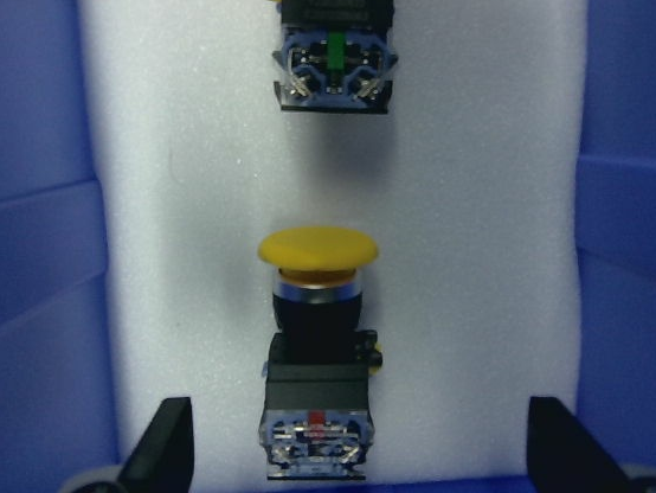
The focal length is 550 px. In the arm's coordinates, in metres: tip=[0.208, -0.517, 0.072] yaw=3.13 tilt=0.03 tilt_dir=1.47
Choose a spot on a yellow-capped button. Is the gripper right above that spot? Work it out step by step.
Yellow-capped button: pixel (308, 249)
Where the gripper would land: (361, 381)
Error right in the picture ≈ -0.016 m
Error up in the picture ≈ 0.042 m
Picture right, in the arm's axes = (cos(yaw), sin(yaw)) = (cos(3.13), sin(3.13)) = (-1.000, 0.012)
Picture up, in the arm's axes = (-sin(yaw), cos(yaw)) = (-0.012, -1.000)
Move = error right * picture right + error up * picture up = -0.016 * (-1.000, 0.012) + 0.042 * (-0.012, -1.000) = (0.015, -0.042) m
Goal = tip + move = (0.208, -0.517) + (0.015, -0.042) = (0.223, -0.559) m
Distance to move = sqrt(0.015^2 + (-0.042)^2) = 0.045 m
Lined up (within 0.02 m)? 0.045 >= 0.02, so no
